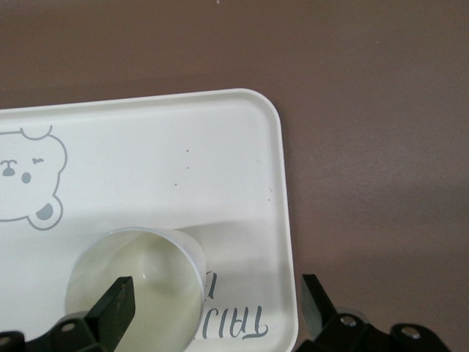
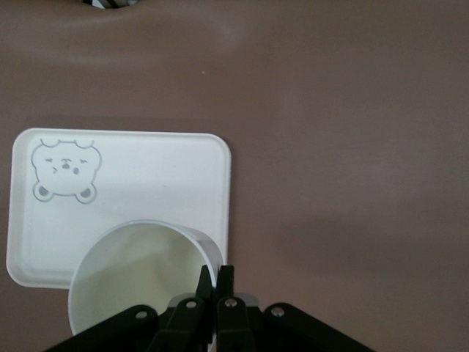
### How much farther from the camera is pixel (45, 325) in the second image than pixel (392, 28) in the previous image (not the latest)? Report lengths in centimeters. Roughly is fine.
15

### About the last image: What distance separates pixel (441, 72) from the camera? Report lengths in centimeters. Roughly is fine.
38

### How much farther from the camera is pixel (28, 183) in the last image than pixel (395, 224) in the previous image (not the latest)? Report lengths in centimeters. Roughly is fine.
17

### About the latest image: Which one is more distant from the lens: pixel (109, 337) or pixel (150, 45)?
pixel (150, 45)

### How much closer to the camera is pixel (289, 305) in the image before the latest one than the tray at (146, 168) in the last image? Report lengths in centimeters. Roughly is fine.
17

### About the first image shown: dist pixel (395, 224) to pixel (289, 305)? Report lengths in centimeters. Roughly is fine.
11

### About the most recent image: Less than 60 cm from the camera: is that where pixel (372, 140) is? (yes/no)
yes

